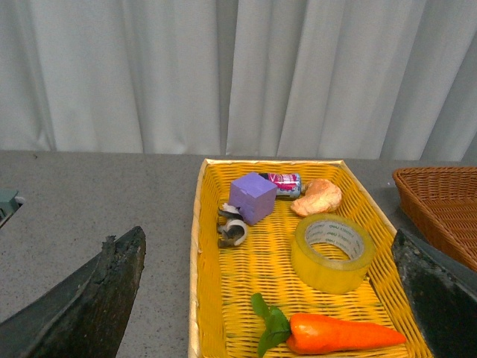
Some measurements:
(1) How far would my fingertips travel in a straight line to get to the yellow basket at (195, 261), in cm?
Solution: about 26.6 centimeters
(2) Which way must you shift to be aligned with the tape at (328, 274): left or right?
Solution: right
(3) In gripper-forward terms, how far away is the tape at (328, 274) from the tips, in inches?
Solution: about 7.6 inches
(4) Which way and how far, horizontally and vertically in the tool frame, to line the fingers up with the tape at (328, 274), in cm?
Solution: right: 10.7 centimeters, down: 22.6 centimeters
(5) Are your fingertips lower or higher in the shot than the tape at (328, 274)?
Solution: higher
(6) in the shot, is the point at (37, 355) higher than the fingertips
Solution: no
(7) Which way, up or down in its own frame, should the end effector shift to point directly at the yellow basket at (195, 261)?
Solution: down
